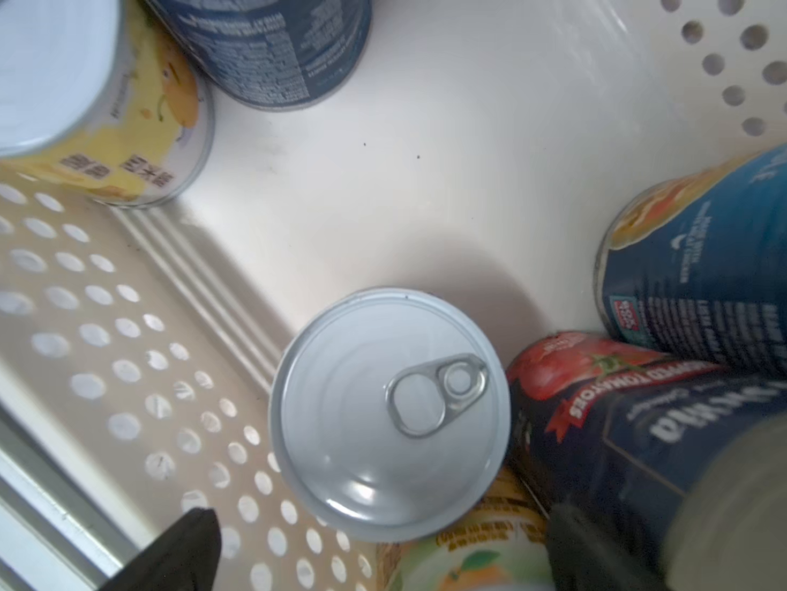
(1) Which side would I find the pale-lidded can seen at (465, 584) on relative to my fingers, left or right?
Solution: right
